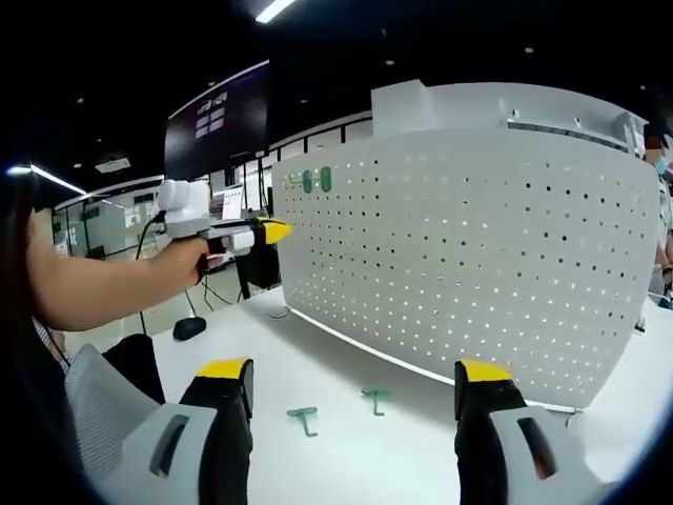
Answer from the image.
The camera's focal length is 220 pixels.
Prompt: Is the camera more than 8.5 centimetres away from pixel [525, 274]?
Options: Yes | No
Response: Yes

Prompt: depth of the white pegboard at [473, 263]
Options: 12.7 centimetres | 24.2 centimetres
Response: 24.2 centimetres

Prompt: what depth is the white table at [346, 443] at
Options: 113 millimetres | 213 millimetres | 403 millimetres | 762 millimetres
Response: 213 millimetres

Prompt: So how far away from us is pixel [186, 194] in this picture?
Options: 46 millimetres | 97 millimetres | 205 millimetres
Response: 205 millimetres

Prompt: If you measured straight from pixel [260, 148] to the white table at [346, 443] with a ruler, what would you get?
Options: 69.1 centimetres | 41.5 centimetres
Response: 69.1 centimetres

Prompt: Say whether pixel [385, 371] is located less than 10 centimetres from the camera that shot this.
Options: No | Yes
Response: No

